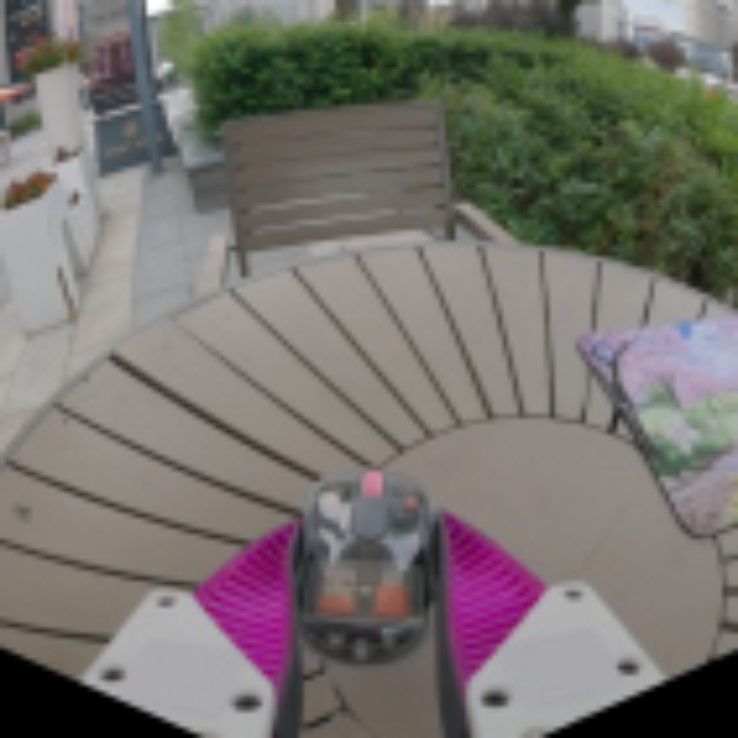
Operator: is the spot at (7, 431) behind the spot at (510, 54) depth-wise
Robot: nope
Operator: is the spot at (520, 557) behind the spot at (426, 374) depth-wise
Robot: nope
Operator: is the spot at (28, 149) behind the spot at (651, 641) depth-wise
Robot: yep
Operator: How far is the spot at (112, 374) from where the picture was taken?
Robot: It's 37.7 centimetres away.
